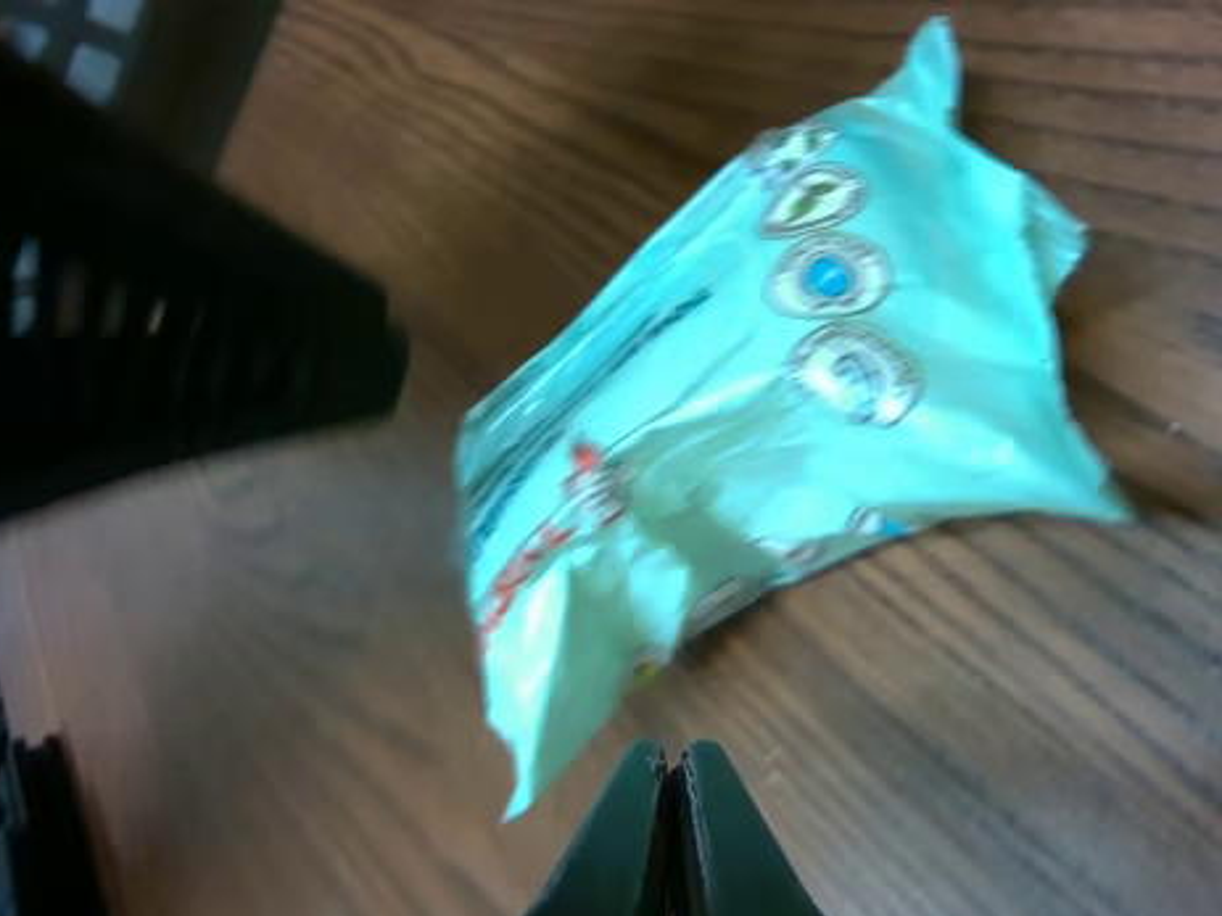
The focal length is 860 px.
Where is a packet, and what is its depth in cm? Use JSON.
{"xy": [790, 399], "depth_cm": 9.7}
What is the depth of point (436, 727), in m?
0.218
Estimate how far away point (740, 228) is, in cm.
11.5
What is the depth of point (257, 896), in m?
0.271
